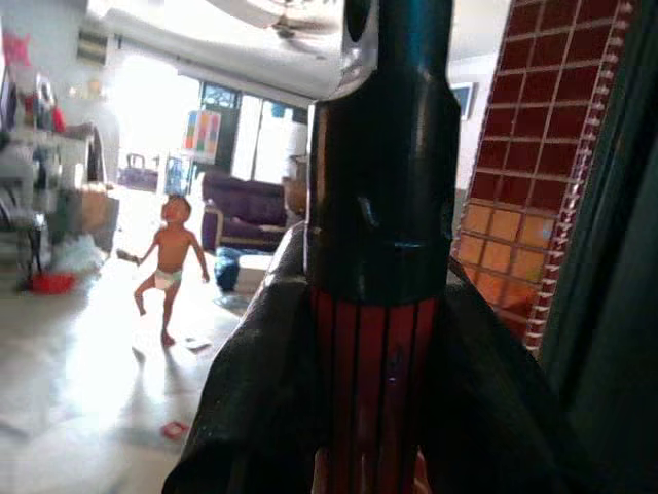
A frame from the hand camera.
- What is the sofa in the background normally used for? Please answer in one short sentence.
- A sofa is normally used for sitting.
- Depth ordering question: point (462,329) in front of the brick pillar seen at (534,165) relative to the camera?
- yes
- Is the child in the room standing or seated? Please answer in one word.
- Standing
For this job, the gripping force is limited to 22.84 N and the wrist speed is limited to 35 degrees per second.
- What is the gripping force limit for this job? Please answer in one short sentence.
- The gripping force limit is 22.84 N.
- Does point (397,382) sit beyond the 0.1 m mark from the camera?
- no
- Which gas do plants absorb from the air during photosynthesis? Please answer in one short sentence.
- Plants absorb carbon dioxide during photosynthesis.
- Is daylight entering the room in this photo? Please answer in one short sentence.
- Yes, bright daylight is entering the room.
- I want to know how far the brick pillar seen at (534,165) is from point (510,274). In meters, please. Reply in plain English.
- The estimated distance from point (510,274) to the brick pillar seen at (534,165) is 0.160 m.
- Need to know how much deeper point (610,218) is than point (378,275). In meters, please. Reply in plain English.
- From the viewpoint, point (610,218) is farther than point (378,275) by approximately 0.538 m.
